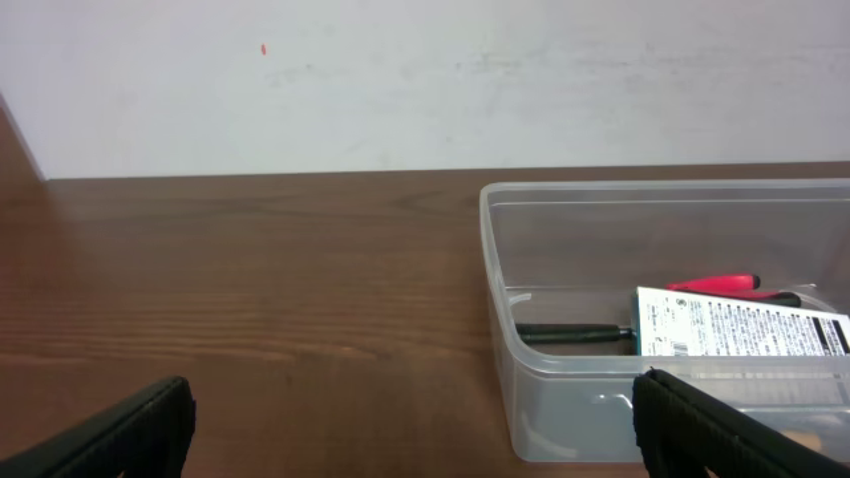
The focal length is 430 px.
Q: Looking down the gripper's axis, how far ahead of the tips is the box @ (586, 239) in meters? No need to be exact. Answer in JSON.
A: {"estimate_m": 0.26}
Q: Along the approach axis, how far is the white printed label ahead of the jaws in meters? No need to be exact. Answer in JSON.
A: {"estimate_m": 0.16}
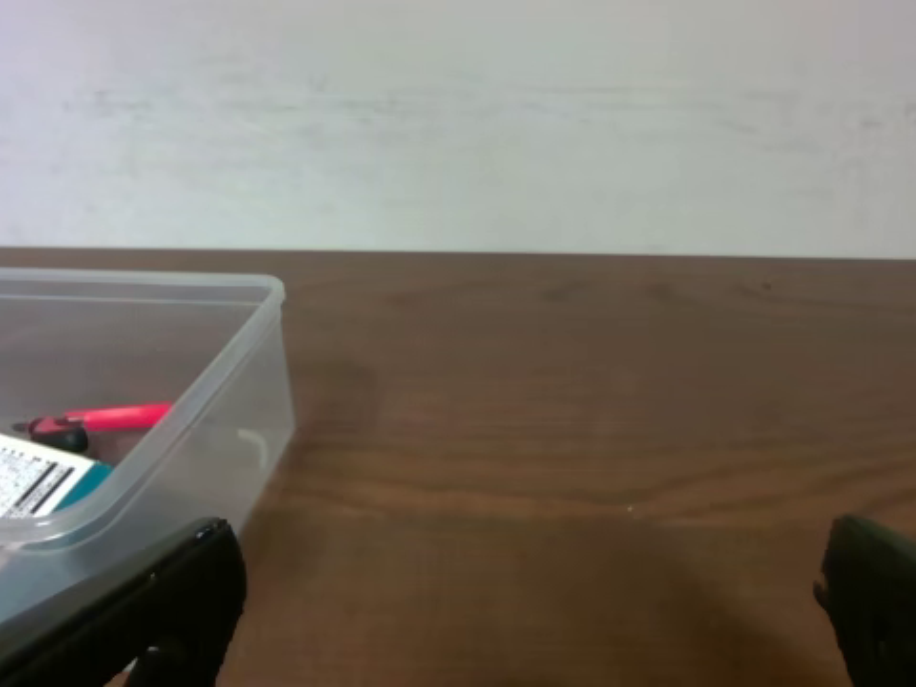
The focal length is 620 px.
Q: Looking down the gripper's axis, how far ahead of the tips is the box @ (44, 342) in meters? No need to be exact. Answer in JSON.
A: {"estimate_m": 0.27}
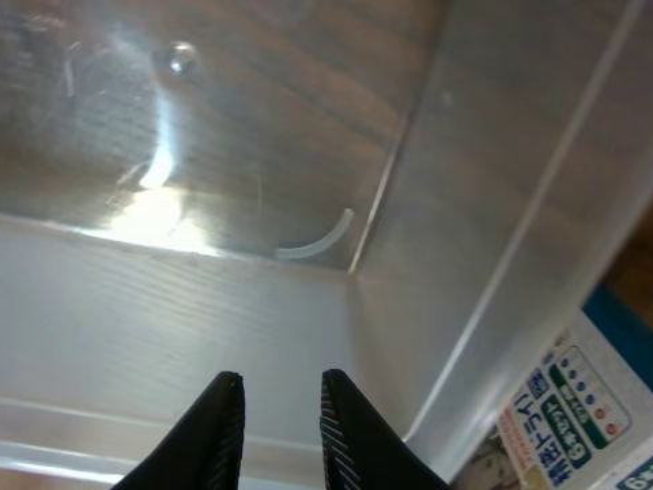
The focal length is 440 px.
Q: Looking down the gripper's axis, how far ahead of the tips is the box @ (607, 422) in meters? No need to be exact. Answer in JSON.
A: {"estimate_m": 0.04}
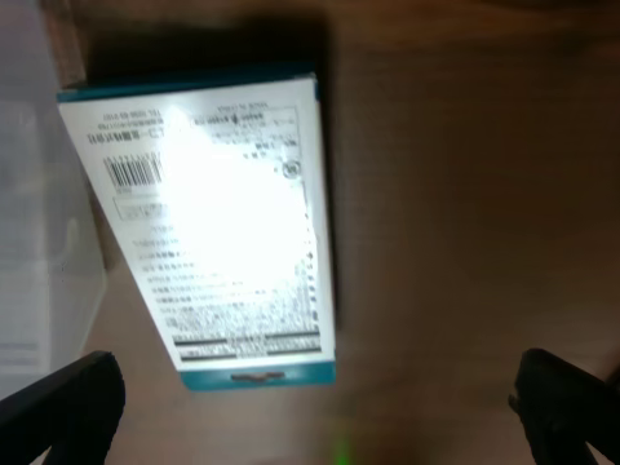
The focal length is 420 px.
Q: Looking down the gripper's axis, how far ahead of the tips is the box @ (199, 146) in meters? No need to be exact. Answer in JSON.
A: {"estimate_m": 0.06}
